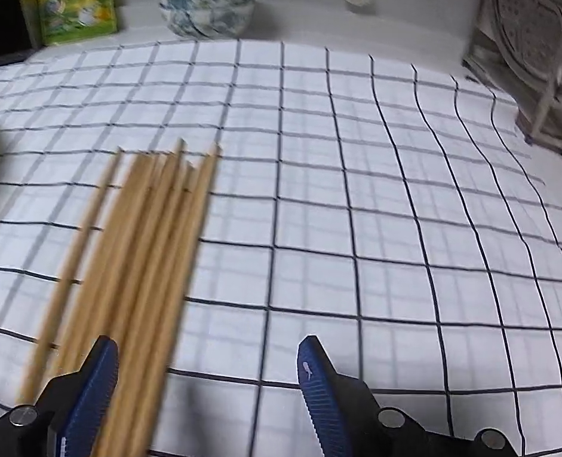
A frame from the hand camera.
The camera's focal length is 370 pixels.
What's the spatial distance between pixel (65,320) and pixel (340,152), in centimetres? A rough figure will do. 22 cm
What's the spatial distance between pixel (466,37) and pixel (390,313), in centimetres? A rough figure will do. 51 cm
What's the spatial distance between pixel (147,455) and pixel (227,314), in centimetres? A rough figure will do. 8 cm
How much farther away does pixel (340,152) sit than pixel (147,455), in centimetres? A rough figure will do. 15 cm
Which one is more distant from the lens: pixel (321,73) or pixel (466,37)? Pixel (466,37)
